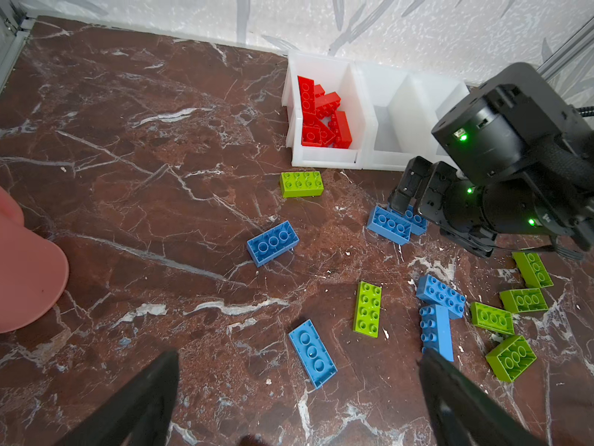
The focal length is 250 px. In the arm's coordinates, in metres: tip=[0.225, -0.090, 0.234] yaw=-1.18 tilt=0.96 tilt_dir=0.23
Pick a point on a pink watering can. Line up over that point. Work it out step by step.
Pink watering can: pixel (4, 267)
Spot straight below the gripper: (252, 362)
Error right in the picture: about -0.214 m
Error up in the picture: about 0.068 m
Picture right, in the arm's axes = (cos(yaw), sin(yaw)) = (cos(-1.18), sin(-1.18)) = (0.381, -0.925)
Picture up, in the arm's axes = (-sin(yaw), cos(yaw)) = (0.925, 0.381)
Move = error right * picture right + error up * picture up = -0.214 * (0.381, -0.925) + 0.068 * (0.925, 0.381) = (-0.019, 0.224) m
Goal = tip + move = (0.225, -0.090) + (-0.019, 0.224) = (0.206, 0.134) m
Length of the move = sqrt((-0.019)^2 + 0.224^2) = 0.225 m
Lined up to begin with (within 0.02 m)? 0.225 >= 0.02, so no
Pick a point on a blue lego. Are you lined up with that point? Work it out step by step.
Blue lego: pixel (385, 223)
Spot straight below the gripper: (252, 362)
Error right in the picture: about 0.191 m
Error up in the picture: about 0.180 m
Picture right, in the arm's axes = (cos(yaw), sin(yaw)) = (cos(-1.18), sin(-1.18)) = (0.381, -0.925)
Picture up, in the arm's axes = (-sin(yaw), cos(yaw)) = (0.925, 0.381)
Move = error right * picture right + error up * picture up = 0.191 * (0.381, -0.925) + 0.180 * (0.925, 0.381) = (0.239, -0.108) m
Goal = tip + move = (0.225, -0.090) + (0.239, -0.108) = (0.464, -0.198) m
Length of the move = sqrt(0.239^2 + (-0.108)^2) = 0.262 m
Lined up (within 0.02 m)? 0.262 >= 0.02, so no
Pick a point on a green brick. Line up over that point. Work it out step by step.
Green brick: pixel (299, 183)
Spot straight below the gripper: (252, 362)
Error right in the picture: about 0.050 m
Error up in the picture: about 0.227 m
Picture right, in the arm's axes = (cos(yaw), sin(yaw)) = (cos(-1.18), sin(-1.18)) = (0.381, -0.925)
Picture up, in the arm's axes = (-sin(yaw), cos(yaw)) = (0.925, 0.381)
Move = error right * picture right + error up * picture up = 0.050 * (0.381, -0.925) + 0.227 * (0.925, 0.381) = (0.229, 0.040) m
Goal = tip + move = (0.225, -0.090) + (0.229, 0.040) = (0.454, -0.050) m
Length of the move = sqrt(0.229^2 + 0.040^2) = 0.232 m
Lined up to begin with (within 0.02 m)? 0.232 >= 0.02, so no
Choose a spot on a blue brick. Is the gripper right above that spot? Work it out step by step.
Blue brick: pixel (321, 369)
Spot straight below the gripper: (252, 362)
Error right in the picture: about 0.081 m
Error up in the picture: about -0.006 m
Picture right, in the arm's axes = (cos(yaw), sin(yaw)) = (cos(-1.18), sin(-1.18)) = (0.381, -0.925)
Picture up, in the arm's axes = (-sin(yaw), cos(yaw)) = (0.925, 0.381)
Move = error right * picture right + error up * picture up = 0.081 * (0.381, -0.925) + (-0.006) * (0.925, 0.381) = (0.025, -0.077) m
Goal = tip + move = (0.225, -0.090) + (0.025, -0.077) = (0.250, -0.167) m
Length of the move = sqrt(0.025^2 + (-0.077)^2) = 0.081 m
Lined up (within 0.02 m)? 0.081 >= 0.02, so no
